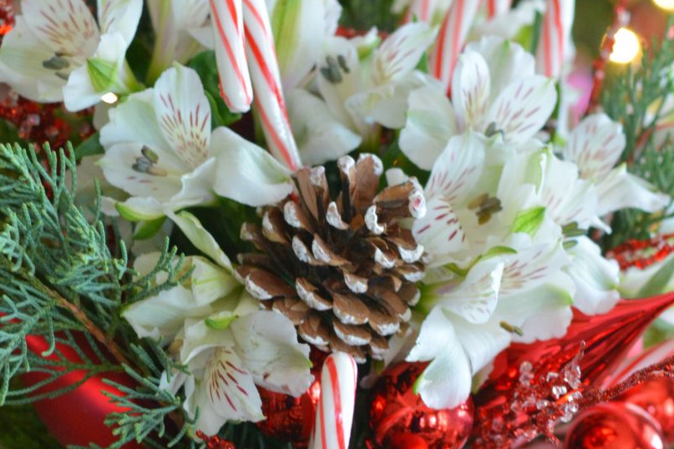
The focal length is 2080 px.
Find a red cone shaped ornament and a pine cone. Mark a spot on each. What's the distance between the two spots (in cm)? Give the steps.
Red cone shaped ornament: pixel (550, 363), depth ≈ 72.9 cm
Pine cone: pixel (340, 258), depth ≈ 67.6 cm
Gap in the image plane ≈ 8.0 cm
Depth gap = 72.9 − 67.6 = 5.3 cm
Distance = √(gap in the image plane² + depth gap²) = √(8.0² + 5.3²) = 9.6 cm
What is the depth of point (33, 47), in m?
0.71
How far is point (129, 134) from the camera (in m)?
0.69
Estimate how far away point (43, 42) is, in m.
0.71
